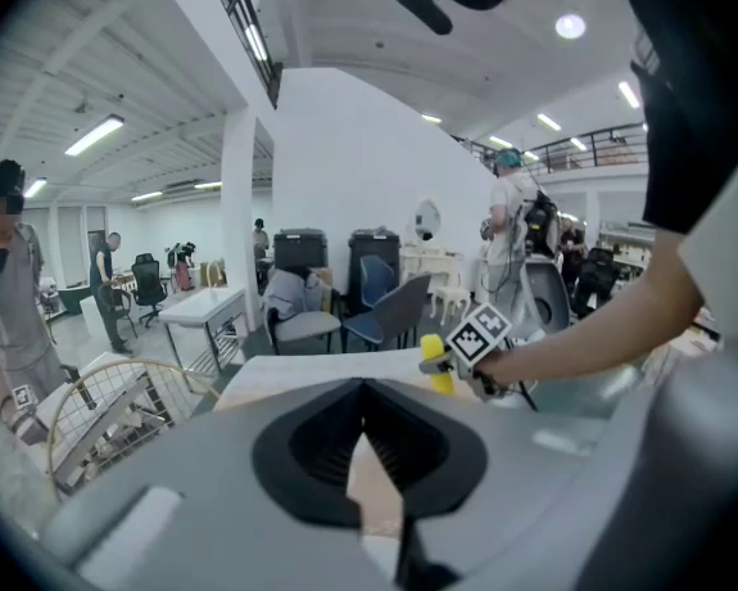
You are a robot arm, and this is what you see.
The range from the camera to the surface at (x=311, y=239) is 185.2 centimetres.
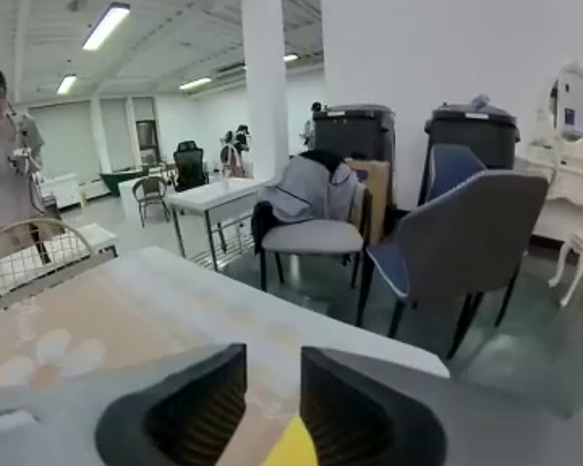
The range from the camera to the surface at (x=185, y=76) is 449.9 centimetres.
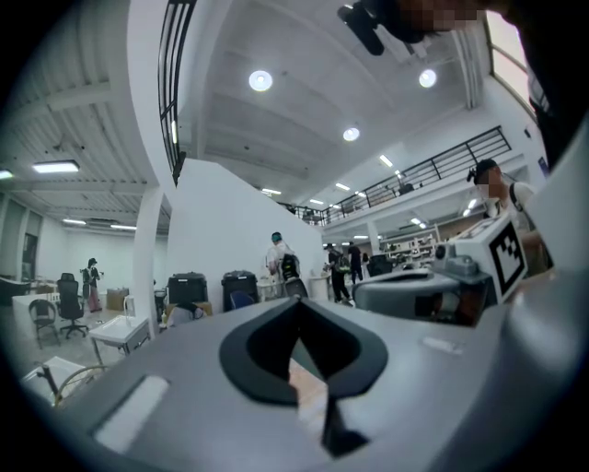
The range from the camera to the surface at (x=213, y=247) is 253.5 centimetres.
